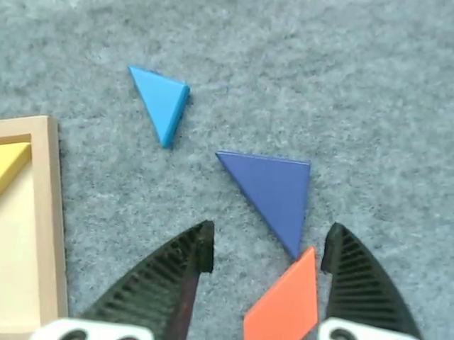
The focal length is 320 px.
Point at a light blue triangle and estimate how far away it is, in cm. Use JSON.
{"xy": [161, 99], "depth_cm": 16.3}
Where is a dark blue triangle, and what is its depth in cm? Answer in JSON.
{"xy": [274, 187], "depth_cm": 15.4}
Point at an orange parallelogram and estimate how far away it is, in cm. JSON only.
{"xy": [287, 301], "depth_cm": 15.1}
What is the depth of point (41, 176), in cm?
16.7
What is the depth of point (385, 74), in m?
0.162
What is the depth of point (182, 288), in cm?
9.2
